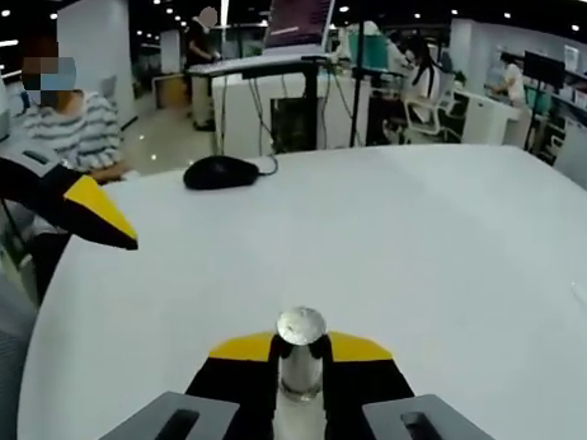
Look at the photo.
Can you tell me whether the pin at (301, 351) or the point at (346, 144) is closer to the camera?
The pin at (301, 351)
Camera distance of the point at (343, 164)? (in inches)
17.5 inches
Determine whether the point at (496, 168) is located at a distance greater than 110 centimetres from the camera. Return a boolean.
False
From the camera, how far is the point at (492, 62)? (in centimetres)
342.1 centimetres
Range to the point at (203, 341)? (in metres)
0.177 metres
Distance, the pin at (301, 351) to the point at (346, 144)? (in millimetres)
2051 millimetres
